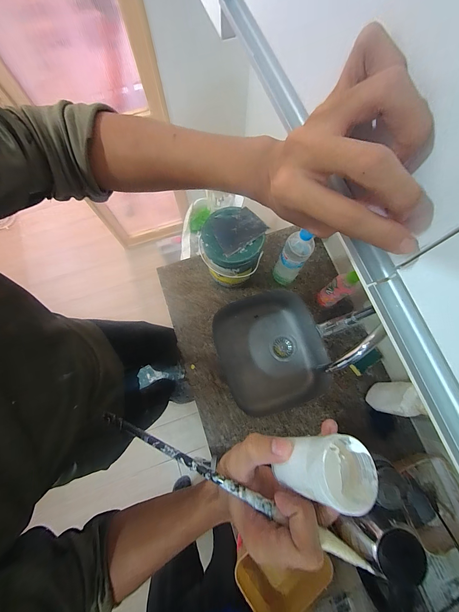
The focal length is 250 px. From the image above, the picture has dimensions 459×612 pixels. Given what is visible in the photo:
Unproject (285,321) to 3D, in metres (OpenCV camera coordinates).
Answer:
(0.240, 0.067, 1.085)

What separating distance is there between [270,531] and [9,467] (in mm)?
296

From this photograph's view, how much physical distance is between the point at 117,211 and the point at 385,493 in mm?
2493

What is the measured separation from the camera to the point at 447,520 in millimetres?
713

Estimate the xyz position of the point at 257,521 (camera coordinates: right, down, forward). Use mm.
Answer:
(20, 157, 184)

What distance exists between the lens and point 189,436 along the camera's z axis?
1641mm

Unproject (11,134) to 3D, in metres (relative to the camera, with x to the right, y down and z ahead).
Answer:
(-0.193, -0.152, 0.224)

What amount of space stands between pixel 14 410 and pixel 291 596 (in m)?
0.800

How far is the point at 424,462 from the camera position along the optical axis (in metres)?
0.707

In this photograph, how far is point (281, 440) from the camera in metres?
0.190

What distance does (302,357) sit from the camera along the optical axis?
1050mm

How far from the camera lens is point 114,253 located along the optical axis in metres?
2.060

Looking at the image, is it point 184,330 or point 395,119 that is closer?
point 395,119

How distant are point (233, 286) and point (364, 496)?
78.1 centimetres

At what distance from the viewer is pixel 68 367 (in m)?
0.390

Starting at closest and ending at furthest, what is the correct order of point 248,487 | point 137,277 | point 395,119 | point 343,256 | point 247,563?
point 395,119 < point 248,487 < point 247,563 < point 343,256 < point 137,277

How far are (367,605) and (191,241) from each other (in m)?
1.288

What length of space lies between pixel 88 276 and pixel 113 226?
0.452 m

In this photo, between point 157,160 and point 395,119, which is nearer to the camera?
point 395,119

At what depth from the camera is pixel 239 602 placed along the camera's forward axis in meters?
0.771

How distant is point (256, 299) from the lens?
1077 millimetres

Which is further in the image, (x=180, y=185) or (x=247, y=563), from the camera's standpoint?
(x=247, y=563)

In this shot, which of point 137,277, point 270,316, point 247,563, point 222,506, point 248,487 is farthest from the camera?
point 137,277
